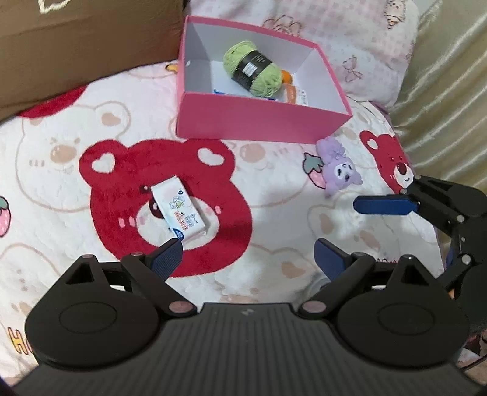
In real life, the small white printed box near (180,210) is about 8.6 cm long.
The estimated depth of the green yarn ball from the camera is 37.4 cm.
Of the purple plush toy and the pink box near (262,122), the one with the larger depth is the purple plush toy.
